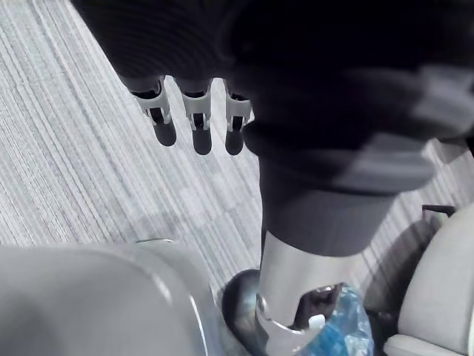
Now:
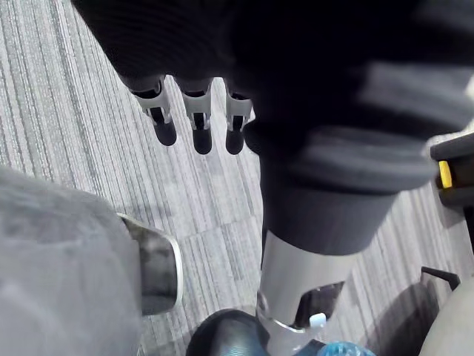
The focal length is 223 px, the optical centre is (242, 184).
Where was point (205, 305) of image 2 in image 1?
[228, 269]
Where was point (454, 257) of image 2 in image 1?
[459, 189]
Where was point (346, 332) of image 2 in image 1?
[351, 274]
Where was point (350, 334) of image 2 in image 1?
[355, 274]
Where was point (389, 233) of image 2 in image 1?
hidden
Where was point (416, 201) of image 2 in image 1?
hidden
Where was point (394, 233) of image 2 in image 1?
hidden
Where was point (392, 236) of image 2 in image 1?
hidden
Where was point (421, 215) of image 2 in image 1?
hidden
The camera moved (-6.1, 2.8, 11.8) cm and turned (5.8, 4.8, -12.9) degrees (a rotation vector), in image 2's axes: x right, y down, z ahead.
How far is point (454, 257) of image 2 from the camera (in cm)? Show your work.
Match in image 1: (459, 189)
Lens distortion: small
Without the rotation = (459, 189) rotated by (-5.8, -4.8, 12.9) degrees = (420, 254)
Parallax in x = 420 - 454 = -34 px
Pixels from centre = 420 - 242 = 178 px
Depth = (focal length * move right - pixels from centre * move ahead) / parallax = (223 * (-6.1) - 178 * 11.8) / (-34) = (-1360.3 - 2100.4) / (-34) = -3460.7 / (-34) = 101.8 cm
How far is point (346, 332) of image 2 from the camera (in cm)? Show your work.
Match in image 1: (351, 274)
Lens distortion: small
Without the rotation = (351, 274) rotated by (-5.8, -4.8, 12.9) degrees = (308, 319)
Parallax in x = 308 - 346 = -38 px
Pixels from centre = 308 - 242 = 66 px
Depth = (focal length * move right - pixels from centre * move ahead) / parallax = (223 * (-6.1) - 66 * 11.8) / (-38) = (-1360.3 - 778.8) / (-38) = -2139.1 / (-38) = 56.3 cm
